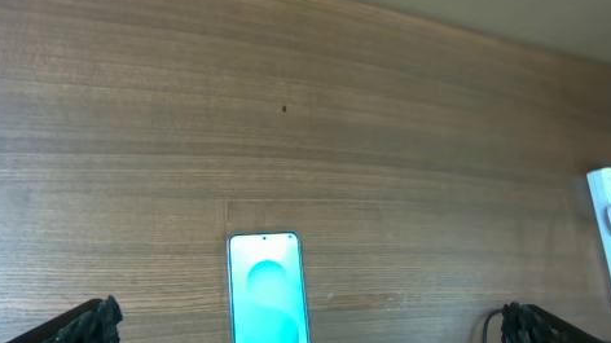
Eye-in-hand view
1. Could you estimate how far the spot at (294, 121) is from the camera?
18.1 inches.
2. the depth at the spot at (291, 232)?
16.5 inches.
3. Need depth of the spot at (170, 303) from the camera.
14.2 inches.
